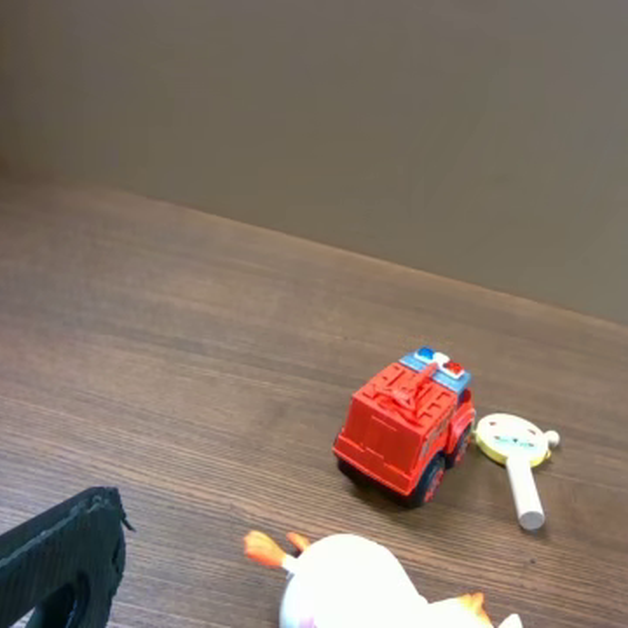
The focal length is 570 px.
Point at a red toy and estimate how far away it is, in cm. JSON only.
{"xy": [403, 436], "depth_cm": 29.7}
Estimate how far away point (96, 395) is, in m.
0.349
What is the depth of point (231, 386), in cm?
38.5
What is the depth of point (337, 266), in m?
0.591
